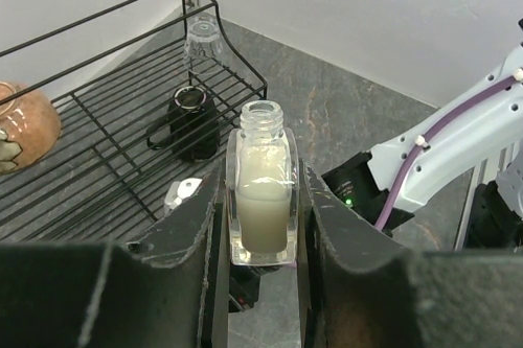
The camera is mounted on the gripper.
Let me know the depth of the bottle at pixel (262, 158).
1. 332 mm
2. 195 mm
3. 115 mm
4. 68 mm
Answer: 3.
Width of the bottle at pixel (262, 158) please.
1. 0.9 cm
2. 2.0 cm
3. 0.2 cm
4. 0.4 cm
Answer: 2.
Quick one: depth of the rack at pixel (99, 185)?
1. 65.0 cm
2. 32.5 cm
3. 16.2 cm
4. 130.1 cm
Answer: 1.
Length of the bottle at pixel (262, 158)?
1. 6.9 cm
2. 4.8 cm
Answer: 2.
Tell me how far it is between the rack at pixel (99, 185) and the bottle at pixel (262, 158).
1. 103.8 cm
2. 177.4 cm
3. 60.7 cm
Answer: 3.
